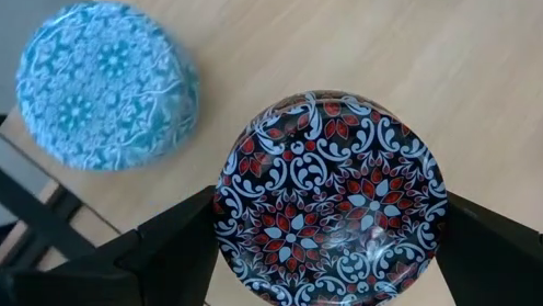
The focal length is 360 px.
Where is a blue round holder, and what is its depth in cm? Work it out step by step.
Pixel: (102, 82)
Edges: (107, 1), (107, 170)
Size in pixels = 170 − 1 = 169 px
Actual size ≈ 5.8 cm
Distance from the camera = focal length × actual size / size in pixels = 360 × 5.8 / 169 = 12.4 cm
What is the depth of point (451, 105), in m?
0.16
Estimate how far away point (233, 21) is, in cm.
16.5
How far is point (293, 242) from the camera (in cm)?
9.2
